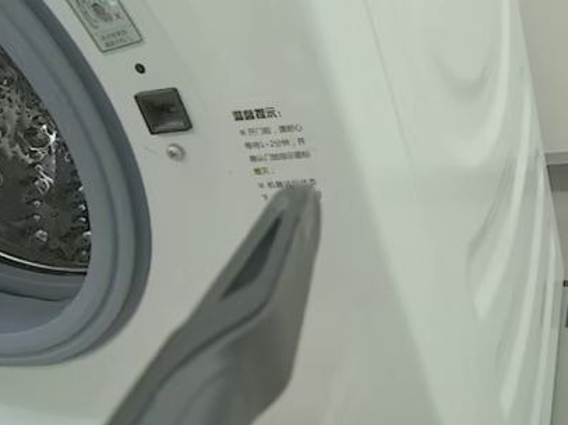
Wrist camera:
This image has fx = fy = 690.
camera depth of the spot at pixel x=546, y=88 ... 813 millimeters
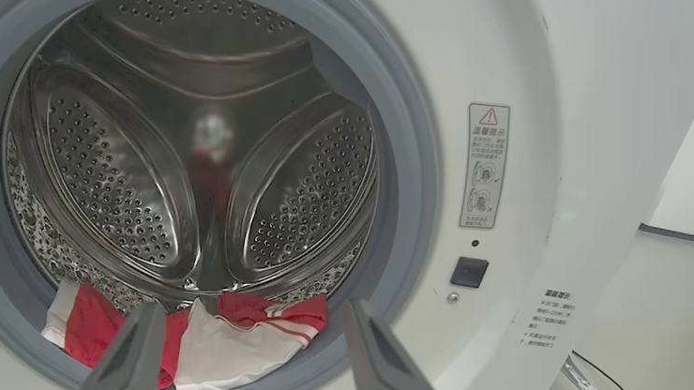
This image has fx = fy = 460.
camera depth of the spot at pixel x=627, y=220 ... 316 millimeters
